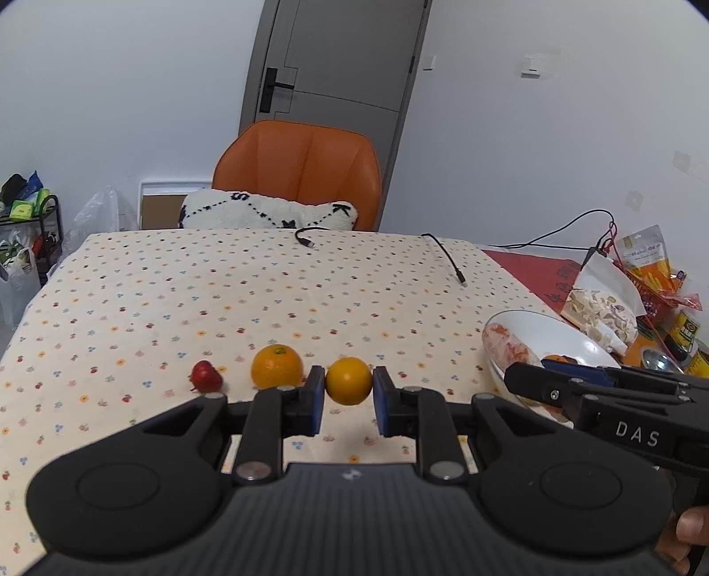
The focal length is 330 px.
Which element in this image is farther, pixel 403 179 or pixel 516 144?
pixel 403 179

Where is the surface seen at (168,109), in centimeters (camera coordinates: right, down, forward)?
(-87.9, -89.4, 121.8)

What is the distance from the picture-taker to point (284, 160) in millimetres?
890

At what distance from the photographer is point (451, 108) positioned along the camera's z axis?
52.03 inches

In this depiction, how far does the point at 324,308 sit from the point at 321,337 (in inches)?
2.07

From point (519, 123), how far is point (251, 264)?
3.700 feet

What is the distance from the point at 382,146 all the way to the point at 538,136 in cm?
98.8

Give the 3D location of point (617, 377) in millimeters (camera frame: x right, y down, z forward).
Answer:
(164, 50, 149)

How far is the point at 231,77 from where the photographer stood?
1255mm

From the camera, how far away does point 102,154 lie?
1173 mm

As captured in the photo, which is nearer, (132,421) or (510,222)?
(132,421)

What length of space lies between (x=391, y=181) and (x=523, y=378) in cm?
182.8

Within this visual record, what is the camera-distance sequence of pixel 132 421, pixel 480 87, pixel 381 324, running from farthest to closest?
pixel 480 87 → pixel 381 324 → pixel 132 421

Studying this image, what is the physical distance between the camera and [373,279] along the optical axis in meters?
0.435

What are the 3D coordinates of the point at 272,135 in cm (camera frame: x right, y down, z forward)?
(-23.2, -46.9, 86.9)

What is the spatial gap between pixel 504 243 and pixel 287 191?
79.7 cm

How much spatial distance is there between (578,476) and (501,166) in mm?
1301

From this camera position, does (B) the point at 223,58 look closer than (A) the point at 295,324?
No

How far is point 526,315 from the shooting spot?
354 mm

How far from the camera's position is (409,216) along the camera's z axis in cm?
170.4

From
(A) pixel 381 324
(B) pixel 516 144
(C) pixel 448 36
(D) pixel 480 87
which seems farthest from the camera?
(C) pixel 448 36

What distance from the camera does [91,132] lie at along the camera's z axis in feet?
3.559

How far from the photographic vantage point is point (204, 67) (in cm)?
117.1
